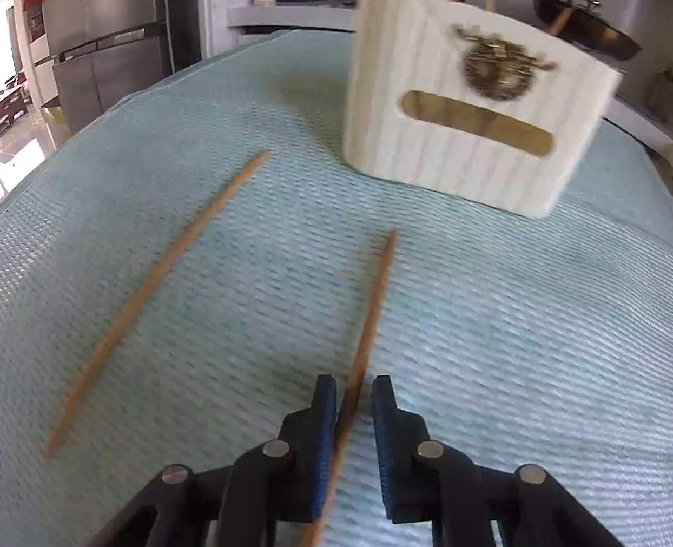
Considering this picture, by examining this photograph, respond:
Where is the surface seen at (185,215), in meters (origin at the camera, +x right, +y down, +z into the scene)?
(-0.094, -0.037, 0.190)

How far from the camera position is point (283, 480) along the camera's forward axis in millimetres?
68

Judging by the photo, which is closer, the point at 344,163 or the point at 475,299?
the point at 475,299

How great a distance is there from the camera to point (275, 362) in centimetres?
13.4

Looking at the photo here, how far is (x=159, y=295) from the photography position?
0.498 feet

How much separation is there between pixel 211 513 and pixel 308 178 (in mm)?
198

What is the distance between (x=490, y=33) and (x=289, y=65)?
34.3 centimetres

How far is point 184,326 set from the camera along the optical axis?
0.142 meters

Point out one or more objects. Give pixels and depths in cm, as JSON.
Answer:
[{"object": "cream ribbed utensil holder", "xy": [468, 129], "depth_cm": 17.2}]

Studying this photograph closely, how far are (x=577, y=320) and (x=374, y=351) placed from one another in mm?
124

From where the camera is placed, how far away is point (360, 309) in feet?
0.498

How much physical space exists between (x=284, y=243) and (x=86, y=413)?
5.31 inches

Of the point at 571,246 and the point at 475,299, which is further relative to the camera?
the point at 571,246

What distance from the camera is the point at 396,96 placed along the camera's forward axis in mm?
169

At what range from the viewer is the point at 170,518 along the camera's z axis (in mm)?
49

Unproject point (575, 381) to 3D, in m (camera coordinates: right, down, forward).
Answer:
(0.122, 0.053, 0.131)

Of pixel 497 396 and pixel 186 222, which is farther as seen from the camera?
pixel 186 222

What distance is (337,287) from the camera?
0.519ft
